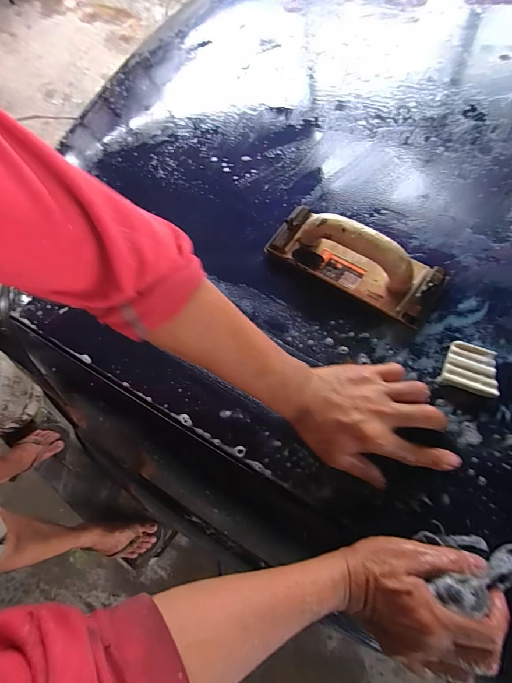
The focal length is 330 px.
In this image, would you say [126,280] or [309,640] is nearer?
[126,280]

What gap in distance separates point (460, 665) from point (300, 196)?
56.4cm

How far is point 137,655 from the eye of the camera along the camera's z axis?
0.211m

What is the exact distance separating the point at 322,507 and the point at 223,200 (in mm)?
470

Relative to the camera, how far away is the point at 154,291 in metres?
0.272

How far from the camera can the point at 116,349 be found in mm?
491

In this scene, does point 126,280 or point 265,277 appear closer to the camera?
point 126,280

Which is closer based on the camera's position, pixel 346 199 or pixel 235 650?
pixel 235 650

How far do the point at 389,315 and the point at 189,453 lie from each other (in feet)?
1.021

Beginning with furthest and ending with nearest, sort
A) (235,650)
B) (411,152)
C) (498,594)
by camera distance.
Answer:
(411,152)
(498,594)
(235,650)

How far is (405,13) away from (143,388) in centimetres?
88.1

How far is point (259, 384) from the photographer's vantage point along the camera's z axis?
0.321 metres

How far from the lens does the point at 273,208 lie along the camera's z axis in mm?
521

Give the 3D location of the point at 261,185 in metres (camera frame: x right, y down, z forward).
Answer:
(0.008, -0.246, 0.548)

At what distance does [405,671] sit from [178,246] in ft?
6.572

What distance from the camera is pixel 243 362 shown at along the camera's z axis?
1.033ft

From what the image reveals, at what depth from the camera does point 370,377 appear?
13.84 inches

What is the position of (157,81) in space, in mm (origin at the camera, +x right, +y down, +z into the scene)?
(-221, -573, 769)

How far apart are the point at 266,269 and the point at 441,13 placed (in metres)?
0.674

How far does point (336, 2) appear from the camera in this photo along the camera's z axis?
766 mm

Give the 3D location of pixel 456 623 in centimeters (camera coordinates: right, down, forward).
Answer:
(16.2, 23.0, 26.2)

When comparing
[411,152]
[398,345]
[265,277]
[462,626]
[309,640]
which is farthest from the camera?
[309,640]

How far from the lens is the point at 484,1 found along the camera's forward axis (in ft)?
2.359
